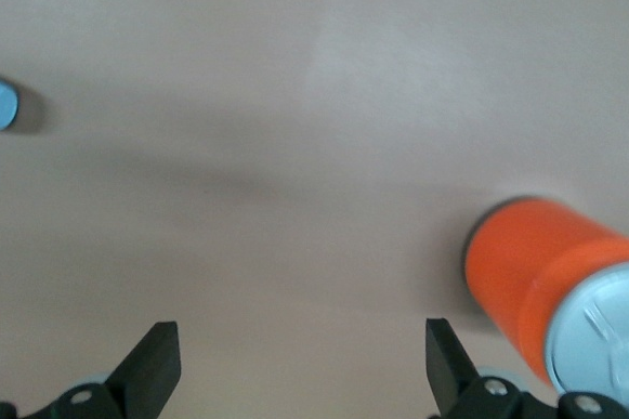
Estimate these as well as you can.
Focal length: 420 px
- How much more must the gripper move forward for its fingers to be level with the orange can at [577, 292], in cm?
- about 20.5 centimetres
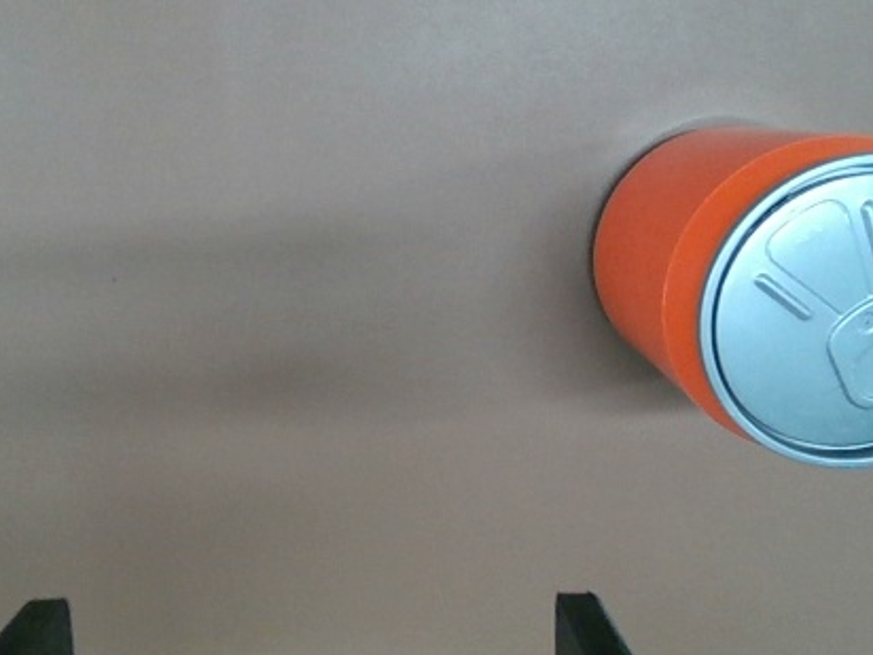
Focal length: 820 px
- How much more must the gripper move forward for its fingers to be level with the can at [823, 285], in cm?
- about 24.8 centimetres
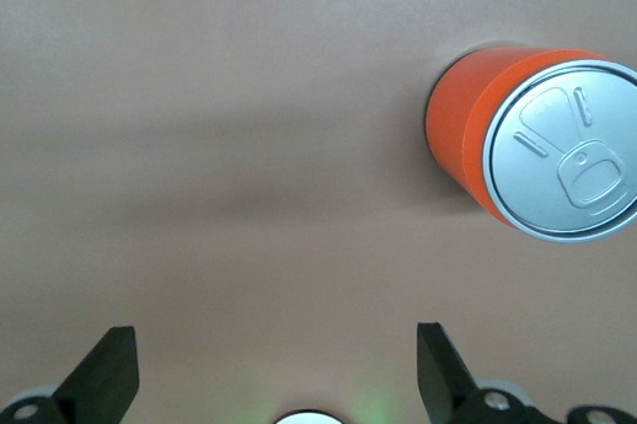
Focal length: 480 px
- How much more must the gripper move forward for its fingers to be level with the can at [556, 137], in cm?
- about 24.7 centimetres
